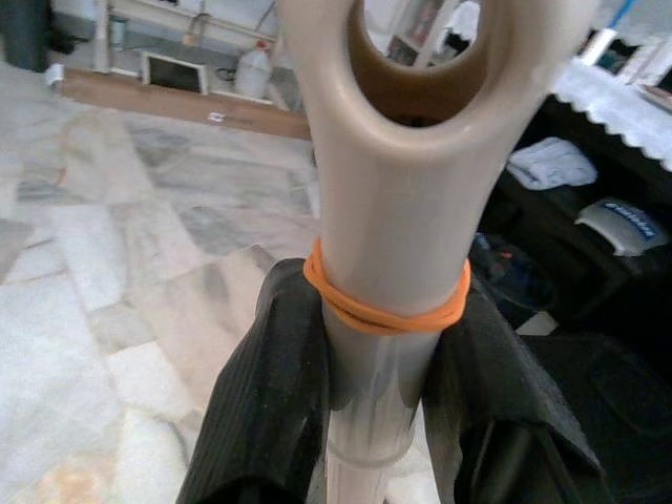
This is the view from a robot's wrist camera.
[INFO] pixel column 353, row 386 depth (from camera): 3.1 inches.
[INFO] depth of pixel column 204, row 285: 42.5 inches.
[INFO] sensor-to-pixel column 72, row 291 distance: 36.7 inches.
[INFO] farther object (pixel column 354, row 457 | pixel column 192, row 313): Pixel column 192, row 313.
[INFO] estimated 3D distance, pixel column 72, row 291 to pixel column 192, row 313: 10.1 inches.
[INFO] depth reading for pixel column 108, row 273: 39.4 inches.
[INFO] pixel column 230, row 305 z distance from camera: 41.9 inches.
